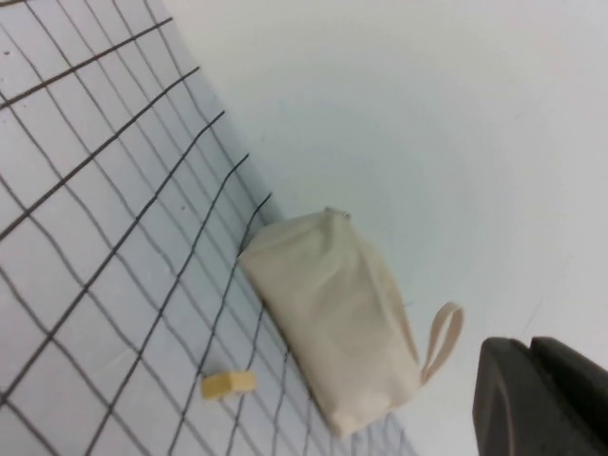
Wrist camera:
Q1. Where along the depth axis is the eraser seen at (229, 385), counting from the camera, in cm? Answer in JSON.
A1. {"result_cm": 37.7}

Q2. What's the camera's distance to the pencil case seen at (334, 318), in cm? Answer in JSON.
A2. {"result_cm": 49.9}

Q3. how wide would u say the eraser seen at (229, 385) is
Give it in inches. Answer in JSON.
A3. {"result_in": 0.6}

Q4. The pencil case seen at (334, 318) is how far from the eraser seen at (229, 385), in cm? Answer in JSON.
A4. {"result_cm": 14.7}

